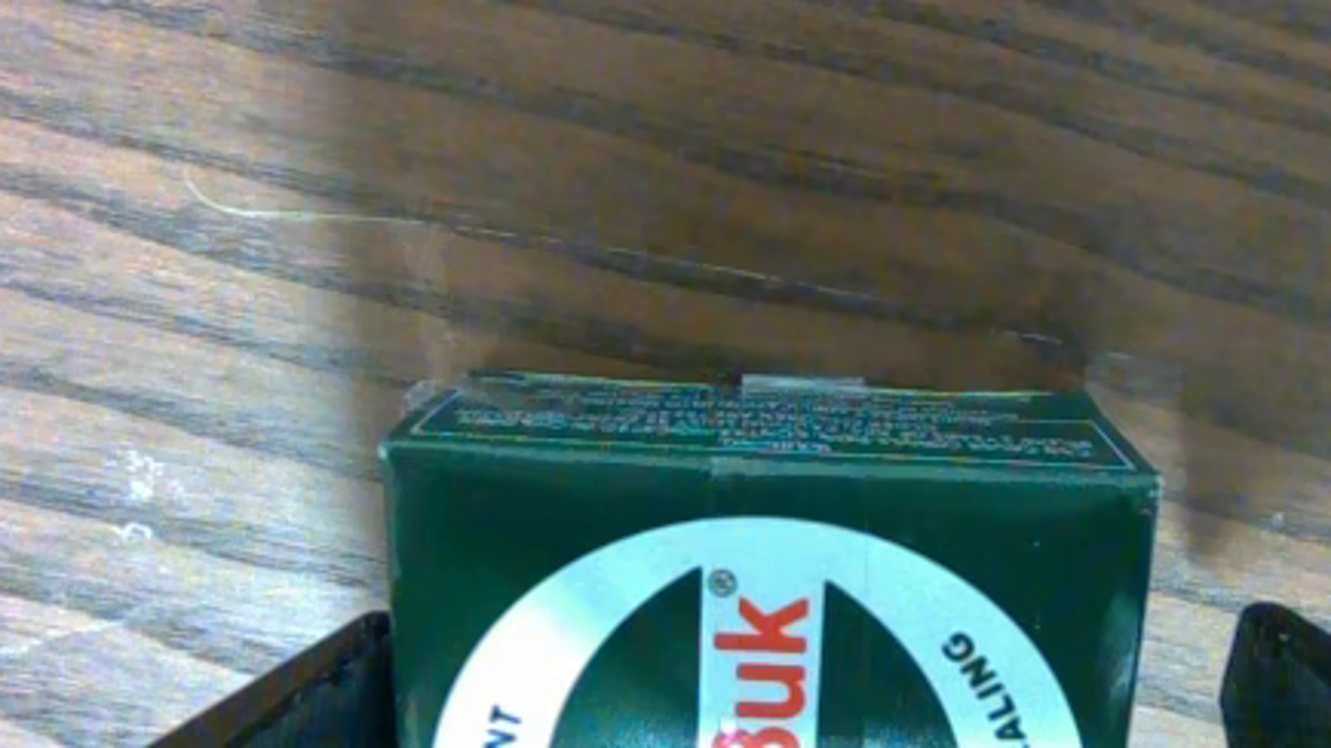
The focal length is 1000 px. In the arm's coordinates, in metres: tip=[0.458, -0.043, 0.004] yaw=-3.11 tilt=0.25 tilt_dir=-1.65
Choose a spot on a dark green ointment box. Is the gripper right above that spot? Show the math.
Dark green ointment box: pixel (771, 593)
Spot straight below the gripper: (793, 661)
Gap right in the image ≈ -0.003 m
Gap up in the image ≈ 0.014 m
Image right, in the arm's axes = (cos(yaw), sin(yaw)) = (cos(-3.11), sin(-3.11)) = (-1.000, -0.032)
Image up, in the arm's axes = (-sin(yaw), cos(yaw)) = (0.032, -1.000)
Move = gap right × image right + gap up × image up = -0.003 × (-1.000, -0.032) + 0.014 × (0.032, -1.000) = (0.003, -0.014) m
New position = tip + move = (0.458, -0.043) + (0.003, -0.014) = (0.461, -0.057) m
Length of the move = √(0.003² + (-0.014)²) = 0.014 m
Lined up (within 0.02 m)? 0.014 < 0.02, so yes
